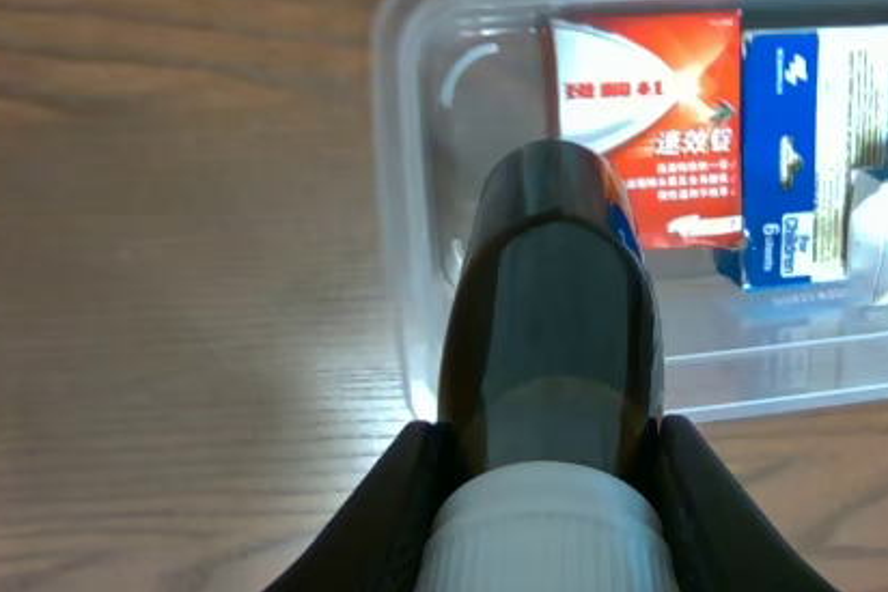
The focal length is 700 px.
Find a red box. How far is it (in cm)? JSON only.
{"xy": [645, 67], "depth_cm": 24.2}
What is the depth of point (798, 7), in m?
0.28
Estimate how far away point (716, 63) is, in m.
0.24
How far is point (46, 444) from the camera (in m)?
0.28
